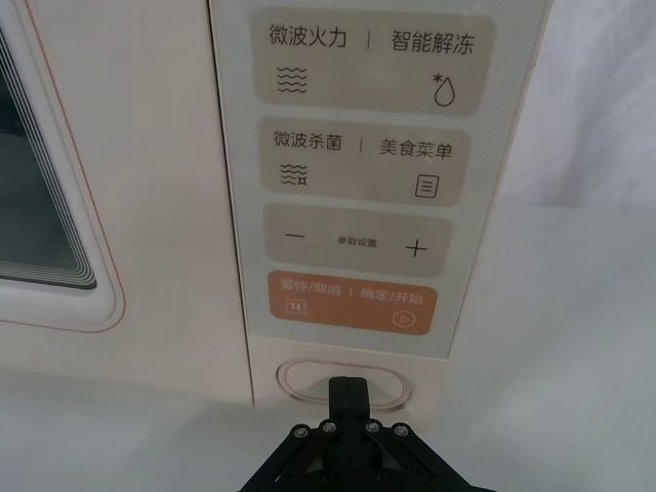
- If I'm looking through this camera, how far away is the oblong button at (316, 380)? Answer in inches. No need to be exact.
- 7 inches
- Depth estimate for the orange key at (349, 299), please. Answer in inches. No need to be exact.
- 6 inches
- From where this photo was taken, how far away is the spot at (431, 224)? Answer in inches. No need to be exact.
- 5 inches
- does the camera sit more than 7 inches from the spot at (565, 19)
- yes
